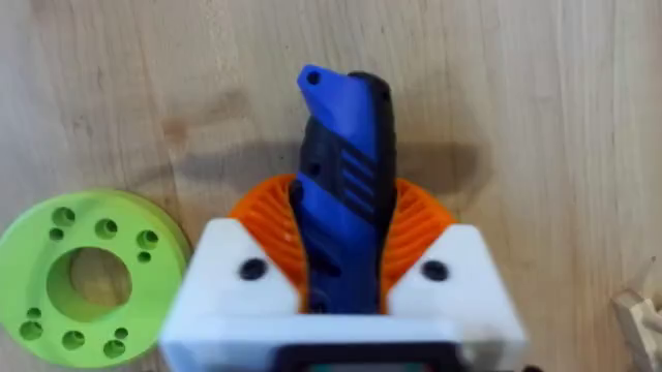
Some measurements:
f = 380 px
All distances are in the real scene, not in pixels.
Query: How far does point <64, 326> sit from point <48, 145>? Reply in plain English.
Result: Best guess: 90 mm.
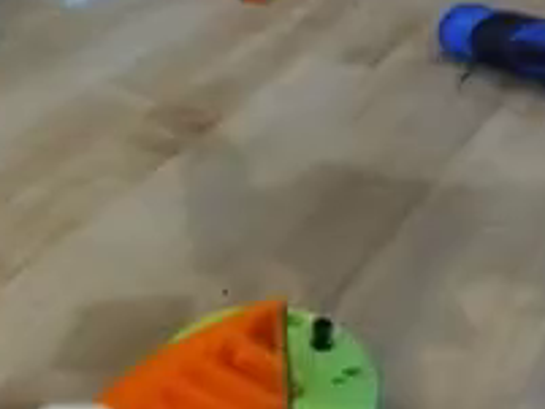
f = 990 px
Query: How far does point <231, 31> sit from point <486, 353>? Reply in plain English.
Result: Best guess: 367 mm.
